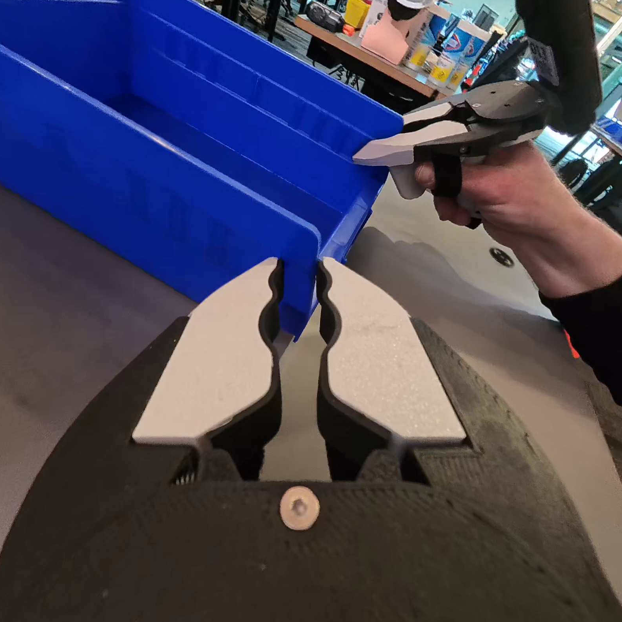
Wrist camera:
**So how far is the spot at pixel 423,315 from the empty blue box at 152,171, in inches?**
9.1in.

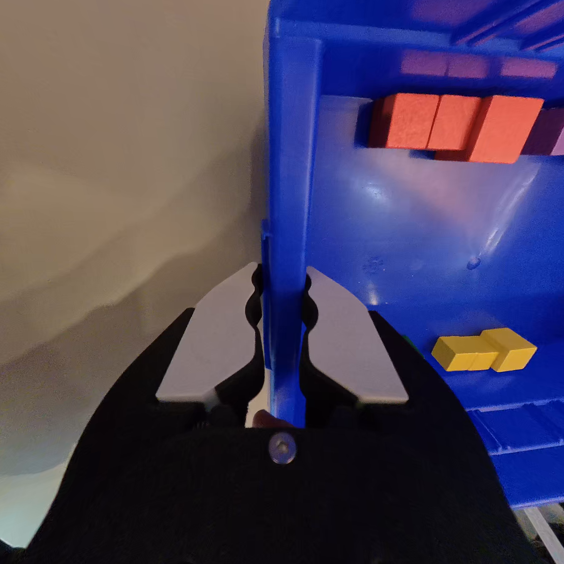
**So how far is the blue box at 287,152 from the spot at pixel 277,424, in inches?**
5.8in.

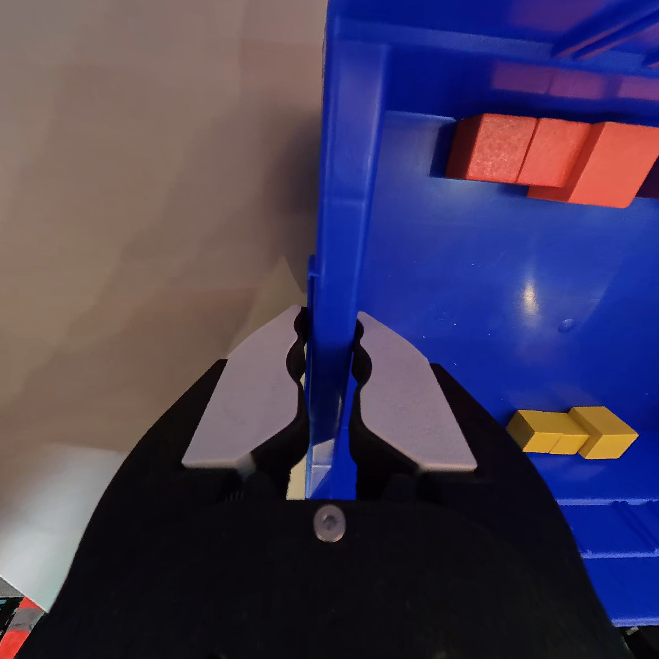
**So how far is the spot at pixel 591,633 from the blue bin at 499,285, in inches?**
5.5in.

